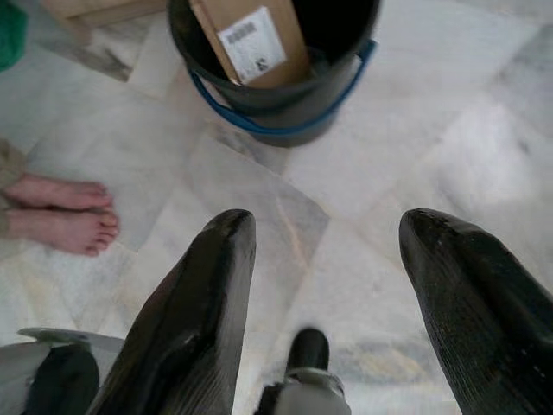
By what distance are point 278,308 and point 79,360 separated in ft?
1.323

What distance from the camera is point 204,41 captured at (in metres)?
0.589

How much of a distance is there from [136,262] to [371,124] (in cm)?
56.2

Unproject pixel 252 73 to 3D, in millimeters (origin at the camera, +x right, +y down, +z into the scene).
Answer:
(-39, -228, 634)

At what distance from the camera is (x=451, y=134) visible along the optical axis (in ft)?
2.316

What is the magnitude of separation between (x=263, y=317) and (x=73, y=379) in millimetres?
403

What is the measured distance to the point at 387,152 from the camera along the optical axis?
71.0 centimetres

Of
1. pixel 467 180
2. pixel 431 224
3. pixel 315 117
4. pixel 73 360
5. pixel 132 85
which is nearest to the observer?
pixel 431 224

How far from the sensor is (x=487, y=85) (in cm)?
72.2

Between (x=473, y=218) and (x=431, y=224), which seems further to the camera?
(x=473, y=218)

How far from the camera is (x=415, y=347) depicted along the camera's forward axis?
624 millimetres

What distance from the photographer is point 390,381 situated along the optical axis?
0.616 metres

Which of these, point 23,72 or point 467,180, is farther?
point 23,72

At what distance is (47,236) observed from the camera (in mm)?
717

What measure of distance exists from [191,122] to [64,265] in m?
0.410

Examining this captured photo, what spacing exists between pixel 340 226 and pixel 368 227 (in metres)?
0.053

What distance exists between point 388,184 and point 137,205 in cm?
52.3

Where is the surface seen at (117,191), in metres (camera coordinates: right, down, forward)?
(-0.346, -0.021, 0.775)

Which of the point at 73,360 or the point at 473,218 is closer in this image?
the point at 73,360

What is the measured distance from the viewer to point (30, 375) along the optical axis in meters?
0.275

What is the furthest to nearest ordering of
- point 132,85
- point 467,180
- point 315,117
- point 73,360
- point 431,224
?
point 132,85 → point 467,180 → point 315,117 → point 73,360 → point 431,224

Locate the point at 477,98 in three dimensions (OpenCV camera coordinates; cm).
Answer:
(41.5, -20.8, 71.8)

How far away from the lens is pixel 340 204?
696 millimetres
